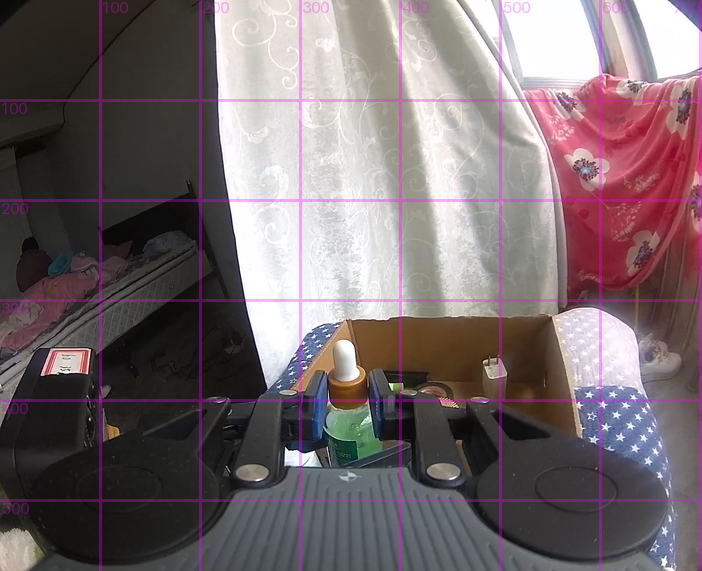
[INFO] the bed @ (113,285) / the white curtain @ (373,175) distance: 1.772 metres
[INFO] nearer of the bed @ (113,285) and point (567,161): point (567,161)
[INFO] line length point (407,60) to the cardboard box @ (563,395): 0.956 metres
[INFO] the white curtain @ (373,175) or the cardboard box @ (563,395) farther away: the white curtain
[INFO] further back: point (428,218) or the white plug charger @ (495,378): point (428,218)
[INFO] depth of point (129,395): 1.473 metres
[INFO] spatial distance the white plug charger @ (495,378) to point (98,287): 2.238 metres
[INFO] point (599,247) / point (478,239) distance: 0.591 metres
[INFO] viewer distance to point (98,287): 1.688 metres
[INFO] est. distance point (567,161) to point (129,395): 2.471 metres
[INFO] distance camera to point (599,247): 1.069 metres
